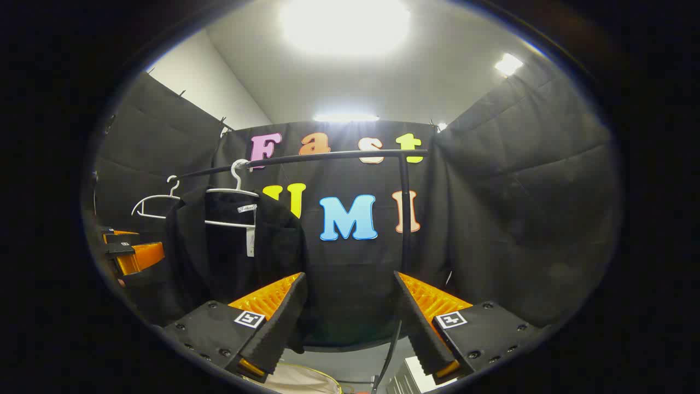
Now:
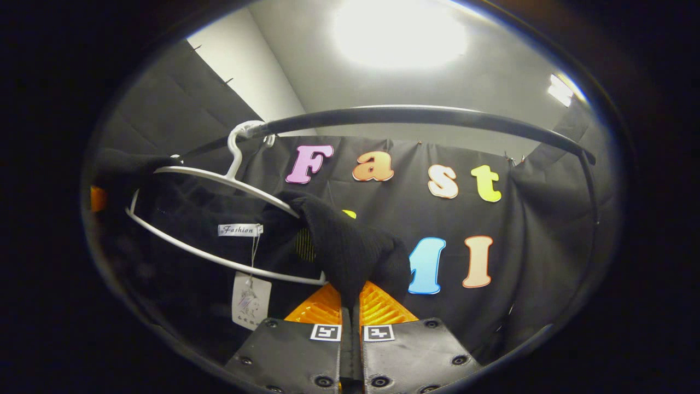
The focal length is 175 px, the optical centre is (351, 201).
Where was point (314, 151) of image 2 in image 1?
[266, 139]
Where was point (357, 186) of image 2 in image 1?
[303, 163]
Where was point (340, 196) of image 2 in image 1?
[292, 173]
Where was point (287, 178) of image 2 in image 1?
hidden
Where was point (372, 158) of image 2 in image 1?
[313, 139]
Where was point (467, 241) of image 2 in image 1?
[393, 195]
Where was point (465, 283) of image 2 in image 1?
[397, 229]
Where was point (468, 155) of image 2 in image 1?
[394, 126]
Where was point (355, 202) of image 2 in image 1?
[303, 176]
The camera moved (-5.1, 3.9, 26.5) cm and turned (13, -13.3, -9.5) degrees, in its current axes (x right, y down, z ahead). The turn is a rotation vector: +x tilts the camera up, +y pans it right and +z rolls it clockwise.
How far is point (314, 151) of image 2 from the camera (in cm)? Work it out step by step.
Match in image 1: (266, 139)
Lens distortion: too large to triangulate
Depth ~ 107.5 cm
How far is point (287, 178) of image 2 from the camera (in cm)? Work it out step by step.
Match in image 1: hidden, so can't triangulate
Depth ~ 98.5 cm
